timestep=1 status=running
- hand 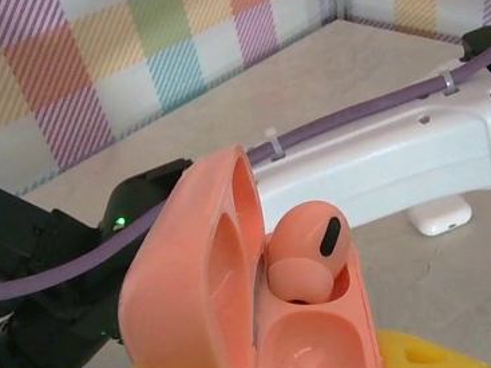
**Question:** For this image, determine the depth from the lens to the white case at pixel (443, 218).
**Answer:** Approximately 0.493 meters.

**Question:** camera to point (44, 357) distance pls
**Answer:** Approximately 0.331 meters.

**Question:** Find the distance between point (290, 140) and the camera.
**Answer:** Approximately 0.284 meters.

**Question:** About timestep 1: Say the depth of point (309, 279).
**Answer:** Approximately 0.091 meters.

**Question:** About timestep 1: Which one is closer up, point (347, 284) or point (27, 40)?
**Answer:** Point (347, 284).

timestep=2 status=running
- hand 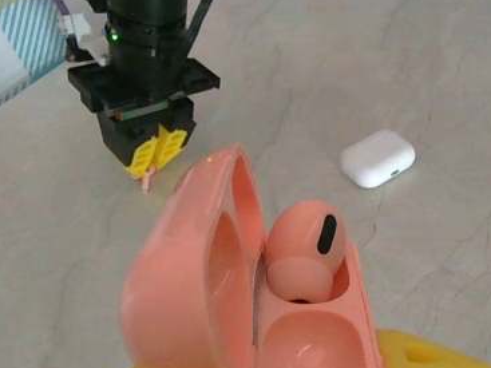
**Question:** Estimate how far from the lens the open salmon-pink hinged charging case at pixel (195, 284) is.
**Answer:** Approximately 0.060 meters.

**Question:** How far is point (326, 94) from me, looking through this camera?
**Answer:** Approximately 0.527 meters.

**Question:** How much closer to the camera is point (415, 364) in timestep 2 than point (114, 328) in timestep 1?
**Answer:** 0.230 meters.

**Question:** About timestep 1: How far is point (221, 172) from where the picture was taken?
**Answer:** Approximately 0.087 meters.

